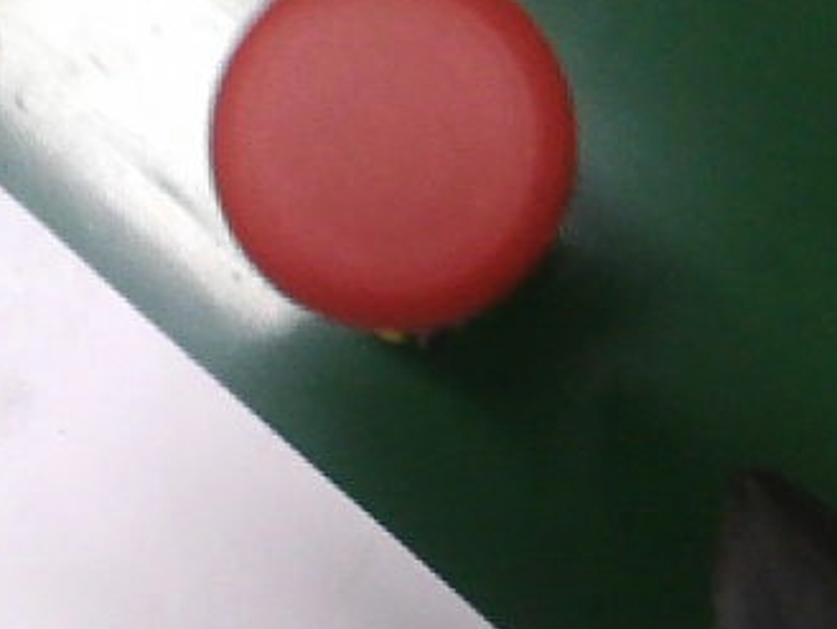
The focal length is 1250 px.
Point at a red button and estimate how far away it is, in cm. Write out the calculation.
Location: (393, 146)
Edges: (233, 61), (558, 224)
Span in the image = sqrt((558 - 233)^2 + (224 - 61)^2) = 364 px
Physical span: about 2.9 cm
Distance = focal length * physical span / span in the image = 1250 * 2.9 / 364 = 10.0 cm
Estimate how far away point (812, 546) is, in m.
0.097
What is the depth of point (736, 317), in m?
0.194
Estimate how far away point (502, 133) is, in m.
0.095
